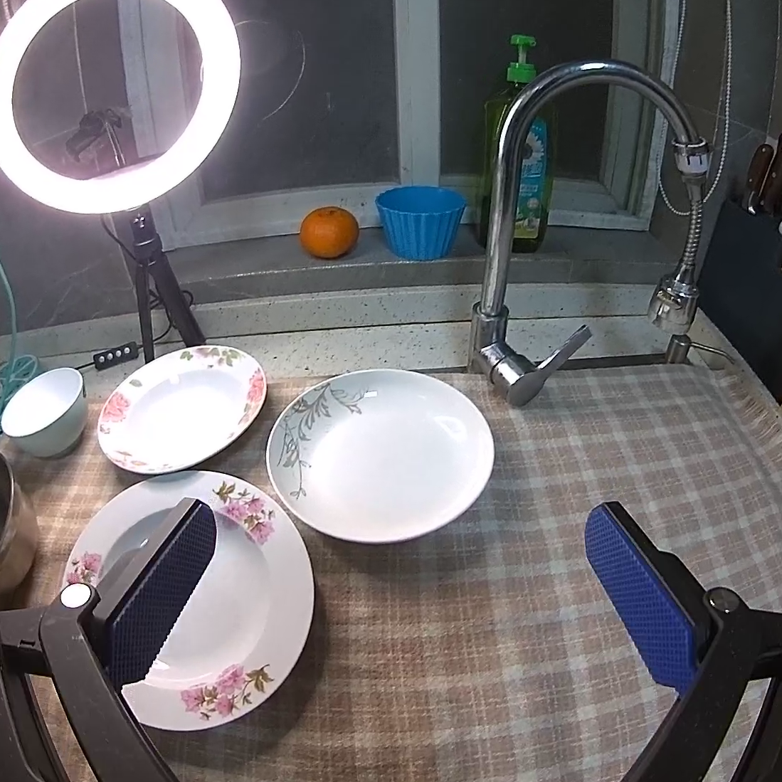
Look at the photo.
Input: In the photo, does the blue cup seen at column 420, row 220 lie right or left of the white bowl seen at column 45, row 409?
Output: Right.
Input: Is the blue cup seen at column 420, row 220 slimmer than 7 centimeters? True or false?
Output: False.
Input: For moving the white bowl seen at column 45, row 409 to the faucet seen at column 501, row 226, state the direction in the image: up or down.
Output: Up.
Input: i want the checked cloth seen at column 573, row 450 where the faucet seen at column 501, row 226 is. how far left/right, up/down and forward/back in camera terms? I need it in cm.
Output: 7.2 centimeters to the left / 19.2 centimeters up / 2.4 centimeters back.
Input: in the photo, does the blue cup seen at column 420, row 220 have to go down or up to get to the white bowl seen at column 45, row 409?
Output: Down.
